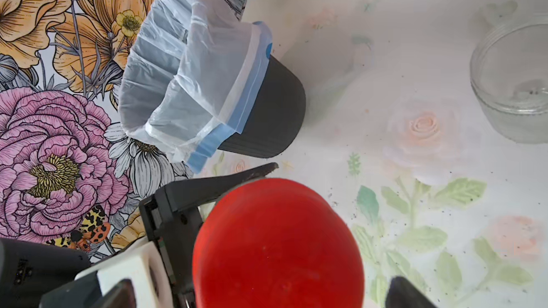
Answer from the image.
> I need the approach-axis distance from the fingertips to the red lid at (277, 261).
Something like 0.8 cm.
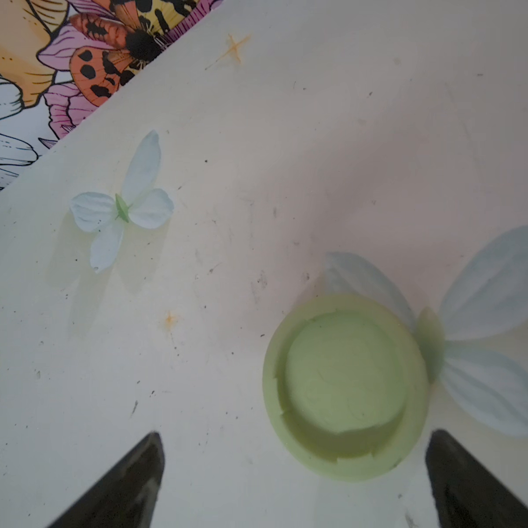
> I need the approach-axis distance from the fingertips to the printed butterfly at (104, 70).
Something like 25.6 cm.
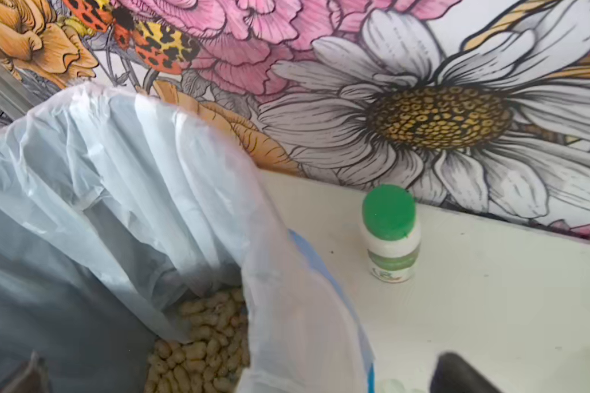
> I need the approach-axis distance from the fingertips to the green-lidded jar at (389, 213).
Something like 18.8 cm.
